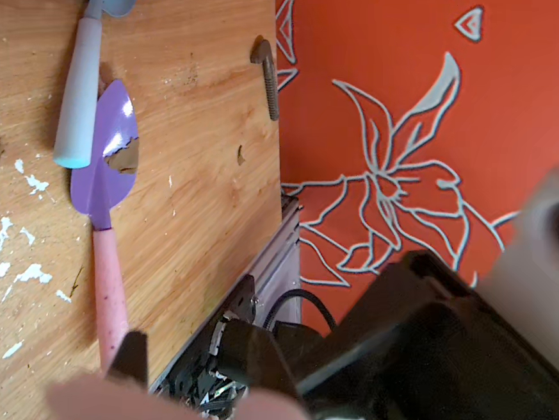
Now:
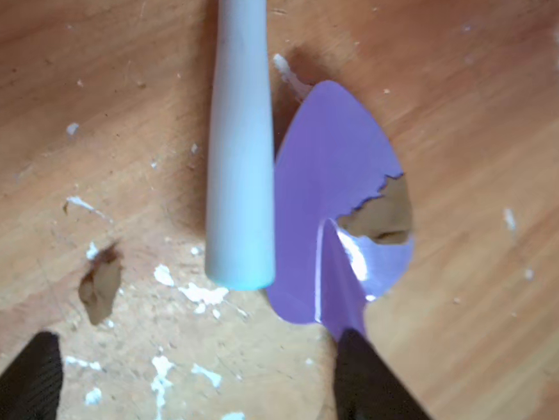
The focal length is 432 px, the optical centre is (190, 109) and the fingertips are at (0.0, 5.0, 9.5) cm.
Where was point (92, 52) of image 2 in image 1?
[15, 26]
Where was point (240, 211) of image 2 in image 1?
[80, 125]
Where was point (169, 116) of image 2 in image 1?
[42, 75]
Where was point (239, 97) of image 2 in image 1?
[86, 72]
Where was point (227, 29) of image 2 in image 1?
[83, 38]
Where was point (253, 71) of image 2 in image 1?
[94, 62]
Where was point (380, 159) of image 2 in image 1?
[130, 128]
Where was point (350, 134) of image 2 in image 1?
[122, 110]
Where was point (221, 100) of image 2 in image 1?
[75, 69]
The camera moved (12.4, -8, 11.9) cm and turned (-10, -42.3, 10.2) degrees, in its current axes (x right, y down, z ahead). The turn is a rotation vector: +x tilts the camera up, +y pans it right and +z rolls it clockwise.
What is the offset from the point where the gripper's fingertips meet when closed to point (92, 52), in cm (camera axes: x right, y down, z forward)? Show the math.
In image 1: (15, 26)
Lens distortion: small
Corrected for the turn = (15, 26) rotated by (10, 42.3, -10.2) degrees = (328, -52)
Disparity in x = 328 - 92 = 236 px
Pixels from centre = 328 - 190 = 138 px
Depth = (focal length * move right - pixels from centre * move ahead) / disparity = (432 * 12.4 - 138 * 11.9) / 236 = (5356.8 - 1642.2) / 236 = 3714.6 / 236 = 15.7 cm
Right of the camera ~ -3.6 cm
Down from the camera ~ -1.9 cm
Offset = (right, down, depth) - fingertips = (-3.6, -1.9, 15.7) - (0.0, 5.0, 9.5) = (-3.6, -6.9, 6.2) cm
Between the fingers? no
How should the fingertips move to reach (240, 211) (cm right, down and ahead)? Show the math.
In image 1: (80, 125)
Lens distortion: small
Corrected for the turn = (80, 125) rotated by (10, 42.3, -10.2) degrees = (417, 33)
Disparity in y = 33 - 211 = -178 px
Pixels from centre = 33 - 109 = -76 px
Depth = (focal length * move down - pixels from centre * move ahead) / disparity = (432 * (-8) - (-76) * 11.9) / (-178) = (-3456 - (-904.4)) / (-178) = -2551.6 / (-178) = 14.3 cm
Right of the camera ~ 1.7 cm
Down from the camera ~ 3.2 cm
Offset = (right, down, depth) - fingertips = (1.7, 3.2, 14.3) - (0.0, 5.0, 9.5) = (1.7, -1.8, 4.8) cm
Between the fingers? no
